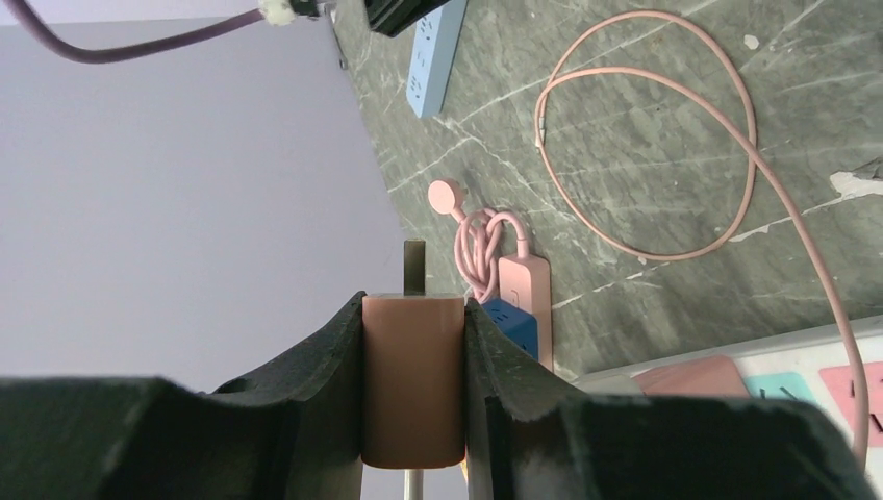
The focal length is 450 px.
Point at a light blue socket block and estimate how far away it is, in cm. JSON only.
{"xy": [436, 33], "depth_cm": 43.3}
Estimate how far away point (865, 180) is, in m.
0.189
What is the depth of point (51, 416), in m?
0.033
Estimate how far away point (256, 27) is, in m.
0.780
